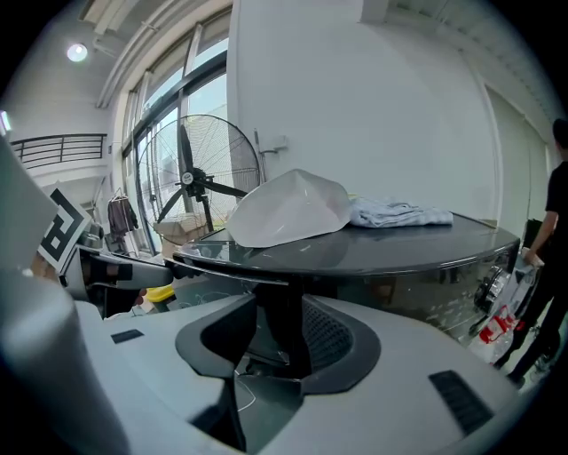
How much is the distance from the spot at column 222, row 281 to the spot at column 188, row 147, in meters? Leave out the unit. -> 0.813
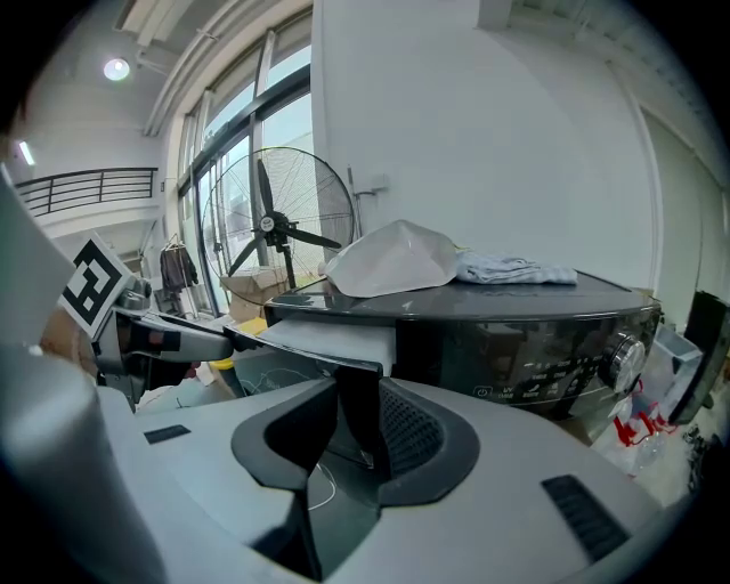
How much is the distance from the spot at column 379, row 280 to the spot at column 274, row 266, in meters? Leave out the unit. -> 1.232
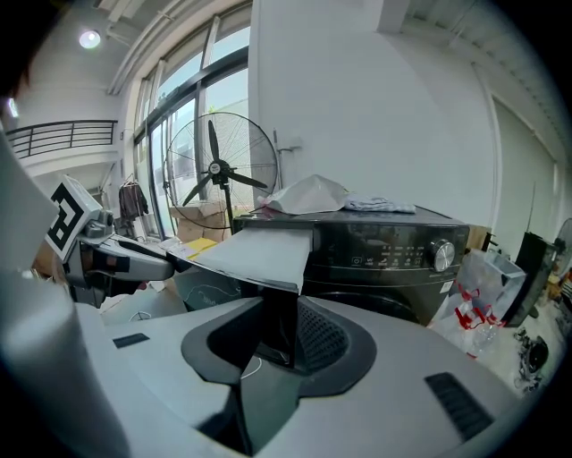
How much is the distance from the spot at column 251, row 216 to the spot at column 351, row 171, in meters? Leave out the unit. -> 0.809
